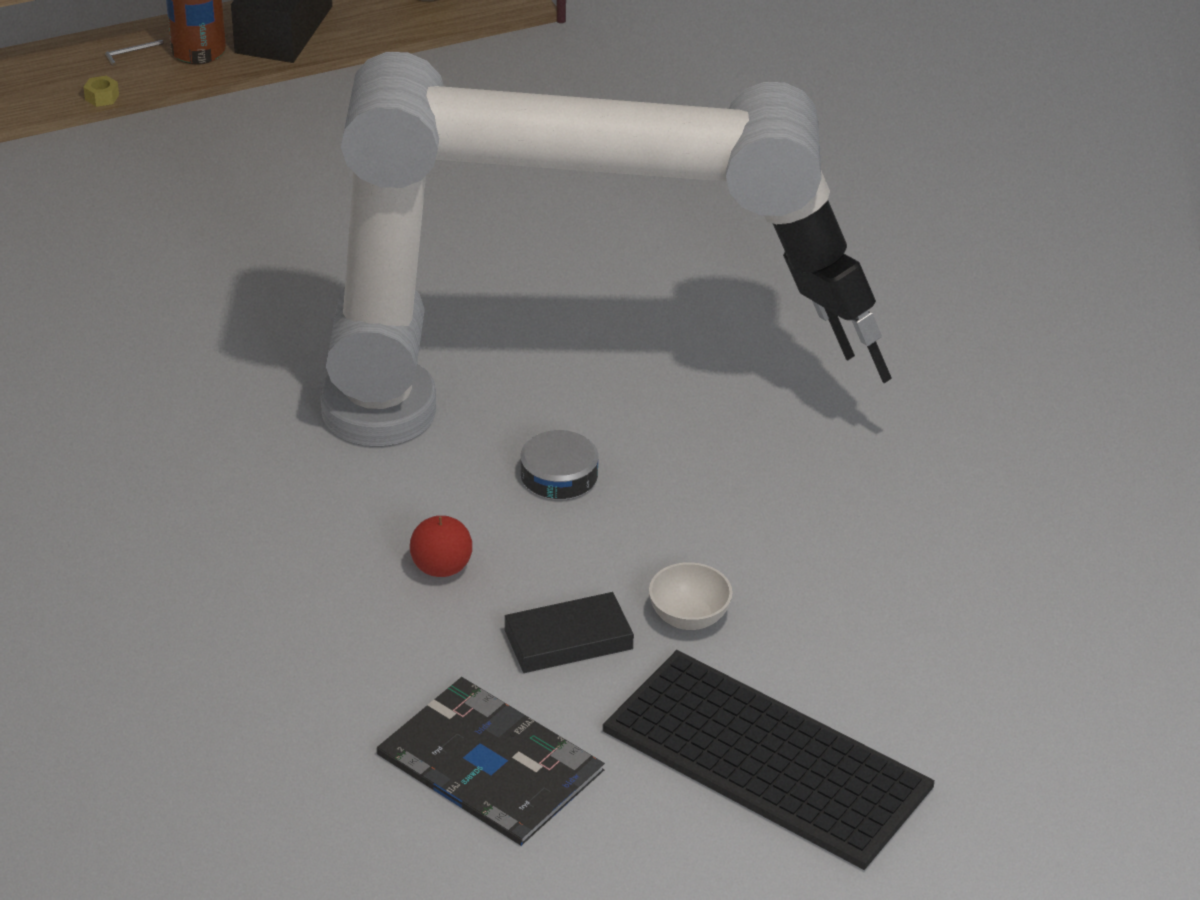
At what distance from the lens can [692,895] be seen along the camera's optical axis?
2.439 meters

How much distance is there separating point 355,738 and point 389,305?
50.1cm

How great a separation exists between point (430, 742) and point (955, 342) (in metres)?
0.882

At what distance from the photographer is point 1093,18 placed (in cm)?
365.1

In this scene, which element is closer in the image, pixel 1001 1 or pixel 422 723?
pixel 422 723

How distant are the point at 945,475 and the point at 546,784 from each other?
2.110 ft

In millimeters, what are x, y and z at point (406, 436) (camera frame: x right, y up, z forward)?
(-215, 15, 2918)

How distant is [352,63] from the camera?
11.532ft

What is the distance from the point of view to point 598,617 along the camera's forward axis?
268.6 centimetres

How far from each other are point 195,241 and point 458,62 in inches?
20.33

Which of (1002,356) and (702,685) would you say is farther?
(1002,356)

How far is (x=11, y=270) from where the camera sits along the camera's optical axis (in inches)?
124.20

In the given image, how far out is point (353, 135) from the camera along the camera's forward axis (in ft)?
8.738

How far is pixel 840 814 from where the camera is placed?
2496mm

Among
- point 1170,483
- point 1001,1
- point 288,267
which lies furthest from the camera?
point 1001,1

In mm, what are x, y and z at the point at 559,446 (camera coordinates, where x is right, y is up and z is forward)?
(-44, 4, 2872)

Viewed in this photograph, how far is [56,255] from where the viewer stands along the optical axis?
318.0cm
